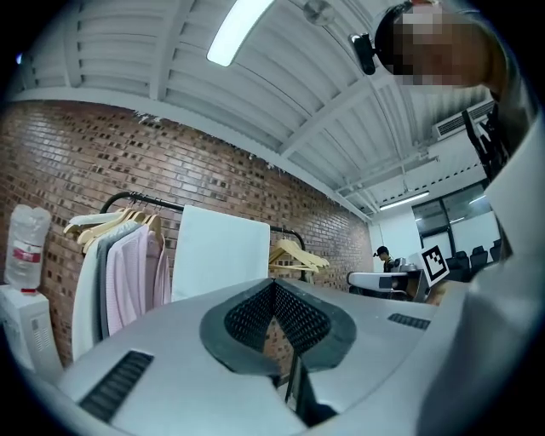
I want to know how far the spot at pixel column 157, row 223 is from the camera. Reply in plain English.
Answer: That's 39.0 cm.
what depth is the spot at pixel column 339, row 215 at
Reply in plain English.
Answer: It's 224.1 cm away.
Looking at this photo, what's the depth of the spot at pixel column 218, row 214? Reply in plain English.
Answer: 53.2 cm from the camera.
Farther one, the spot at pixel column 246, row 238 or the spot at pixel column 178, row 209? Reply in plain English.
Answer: The spot at pixel column 246, row 238, I'd say.
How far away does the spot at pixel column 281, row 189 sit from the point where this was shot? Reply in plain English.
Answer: That's 145.6 cm.
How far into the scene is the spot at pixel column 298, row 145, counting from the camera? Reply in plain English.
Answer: It's about 150.8 cm away.
